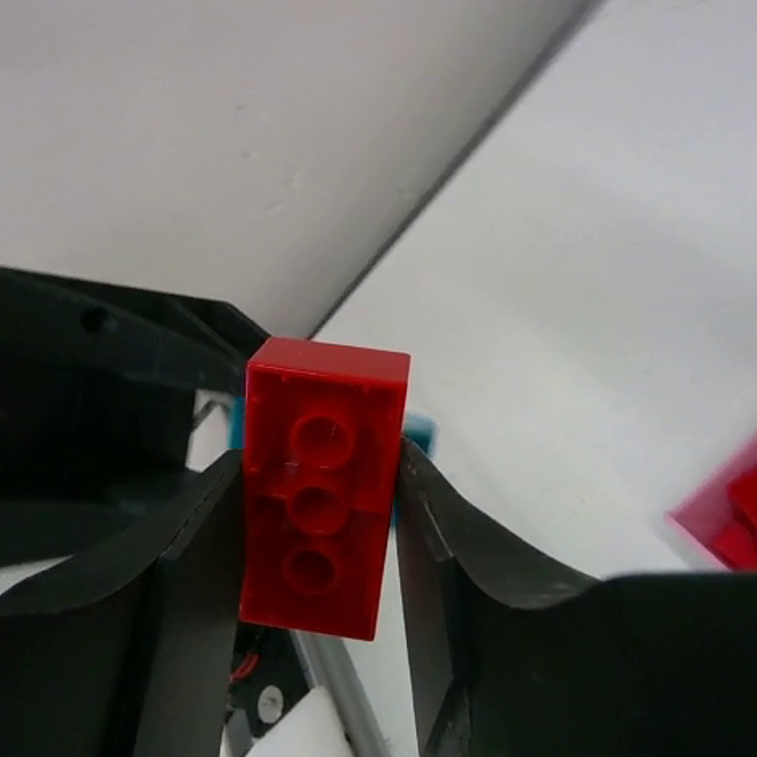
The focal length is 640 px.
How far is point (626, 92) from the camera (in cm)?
57.0
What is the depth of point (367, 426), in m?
0.128
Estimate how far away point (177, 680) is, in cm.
8.2
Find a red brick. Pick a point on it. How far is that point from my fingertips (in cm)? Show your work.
Where the fingertips would meet: at (323, 458), depth ≈ 14.9 cm
Red brick: at (320, 487), depth ≈ 12.9 cm
Ahead = object depth − fingertip depth = 12.9 − 14.9 = -2.0 cm
Right of the fingertips ≈ 0.0 cm
Down from the fingertips ≈ 0.3 cm
Straight-line distance = √(ahead² + right² + down²) = √((-2.0)² + 0.0² + 0.3²) = 2.0 cm
